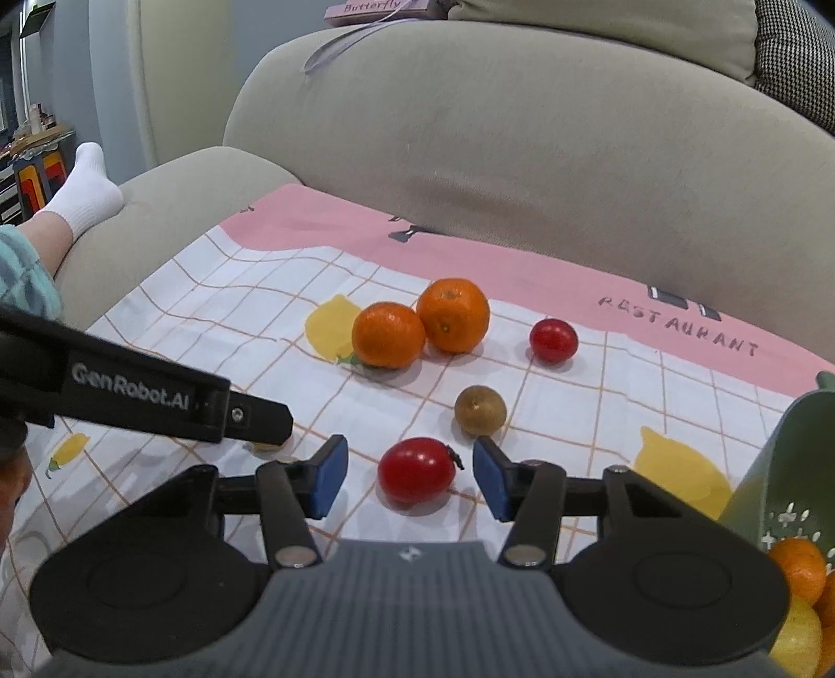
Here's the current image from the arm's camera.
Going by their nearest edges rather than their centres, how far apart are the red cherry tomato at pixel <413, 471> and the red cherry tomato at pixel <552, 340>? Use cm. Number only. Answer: 10.3
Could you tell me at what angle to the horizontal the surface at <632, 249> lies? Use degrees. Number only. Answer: 71
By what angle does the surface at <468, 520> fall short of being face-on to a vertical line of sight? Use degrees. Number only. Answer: 0
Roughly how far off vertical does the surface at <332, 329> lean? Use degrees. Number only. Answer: 86
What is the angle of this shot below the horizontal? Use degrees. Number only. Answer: 39
